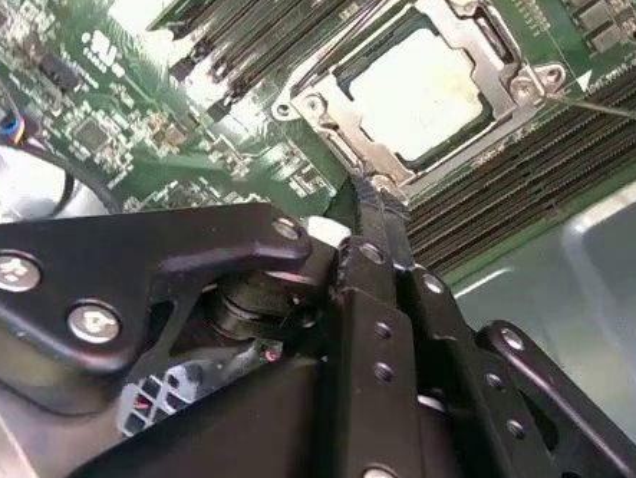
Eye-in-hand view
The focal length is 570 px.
(1) Quick one: how much further out is the point at x=418, y=88 than the point at x=408, y=437, in centimetres? Reply in plain English.
Solution: 15.1 centimeters.
(2) Quick one: how much further out is the point at x=89, y=145 than the point at x=0, y=300, in centimetres? Reply in plain English.
Solution: 18.9 centimeters.
(3) Estimate the distance from the camera to the point at x=343, y=96. (Unit: centimetres) Reply in plain English.
Solution: Its depth is about 22.7 centimeters.
(4) Camera-to-point at x=121, y=29 range, in centimetres? Reply in plain English.
Solution: The depth is 22.6 centimeters.
(5) What is the direct line distance between the point at x=408, y=437 and the point at x=0, y=300, in centimetres? Reply in plain English.
Solution: Roughly 5.1 centimeters in a straight line.
(6) Calculate the distance from the point at x=418, y=88 to the point at x=89, y=145. (Unit: centimetres) Reply in plain English.
Solution: I'd say 14.5 centimeters.
(7) Find the distance between the point at x=117, y=95 and the camera. (Unit: centimetres) Reply in plain English.
Solution: It's roughly 24.1 centimeters from the lens.
